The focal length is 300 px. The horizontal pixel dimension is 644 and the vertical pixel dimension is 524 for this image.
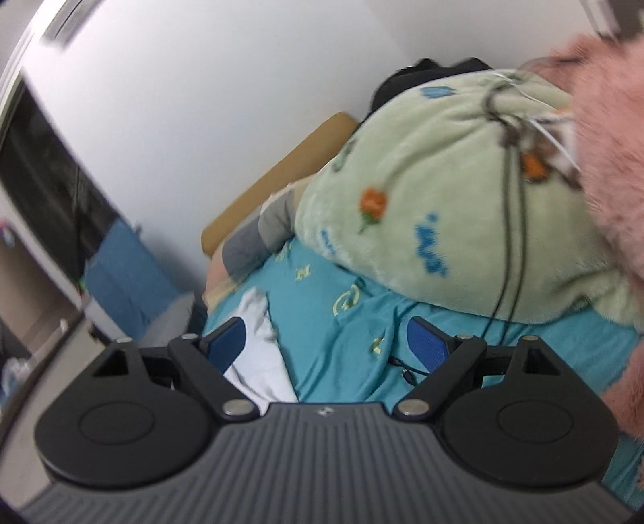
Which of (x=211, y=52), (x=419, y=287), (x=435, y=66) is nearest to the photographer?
(x=419, y=287)

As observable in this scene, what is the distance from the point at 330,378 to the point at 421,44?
1.067 metres

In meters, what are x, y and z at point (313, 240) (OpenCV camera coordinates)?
(-0.022, -0.014, 0.549)

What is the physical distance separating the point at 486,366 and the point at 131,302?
168.0 centimetres

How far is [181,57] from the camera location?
3.298 feet

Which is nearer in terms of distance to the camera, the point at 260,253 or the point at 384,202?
the point at 384,202

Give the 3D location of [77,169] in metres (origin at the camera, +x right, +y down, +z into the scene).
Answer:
(-1.457, -0.457, 1.254)

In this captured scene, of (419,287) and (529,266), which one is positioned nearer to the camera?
(529,266)

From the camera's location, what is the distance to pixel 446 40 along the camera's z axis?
69.3cm

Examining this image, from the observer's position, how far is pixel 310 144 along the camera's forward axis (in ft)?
3.723

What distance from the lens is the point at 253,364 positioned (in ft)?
1.595

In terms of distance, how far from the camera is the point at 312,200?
0.512 meters

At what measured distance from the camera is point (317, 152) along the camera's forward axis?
111.4 centimetres

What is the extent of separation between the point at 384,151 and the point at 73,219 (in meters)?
1.970

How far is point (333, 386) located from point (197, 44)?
53.34 inches

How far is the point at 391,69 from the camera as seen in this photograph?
41.94 inches

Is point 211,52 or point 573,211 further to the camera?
point 211,52

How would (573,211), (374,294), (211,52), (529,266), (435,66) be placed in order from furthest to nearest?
(211,52) → (435,66) → (374,294) → (529,266) → (573,211)

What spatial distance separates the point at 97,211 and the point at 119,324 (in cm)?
70.5

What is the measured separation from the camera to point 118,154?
1.175m

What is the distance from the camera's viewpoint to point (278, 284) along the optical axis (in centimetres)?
74.1

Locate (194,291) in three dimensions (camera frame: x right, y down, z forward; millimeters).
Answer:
(-712, 236, 1502)

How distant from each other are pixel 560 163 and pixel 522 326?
0.554 ft
